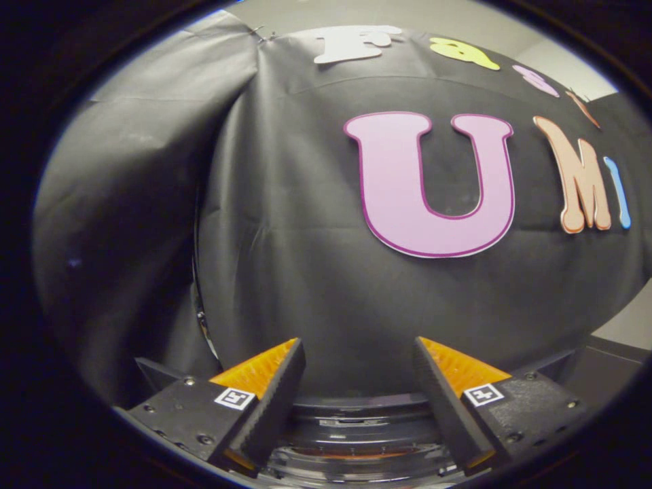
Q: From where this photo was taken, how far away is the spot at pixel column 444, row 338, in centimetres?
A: 30.5 centimetres
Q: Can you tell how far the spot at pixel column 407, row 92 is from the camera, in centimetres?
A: 31.0 centimetres
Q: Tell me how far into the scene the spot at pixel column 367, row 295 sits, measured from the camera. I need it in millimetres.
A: 335 millimetres
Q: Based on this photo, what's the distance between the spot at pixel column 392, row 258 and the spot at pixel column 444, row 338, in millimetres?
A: 187 millimetres
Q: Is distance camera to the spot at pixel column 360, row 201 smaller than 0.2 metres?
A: no
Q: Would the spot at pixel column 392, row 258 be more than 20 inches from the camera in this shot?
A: no
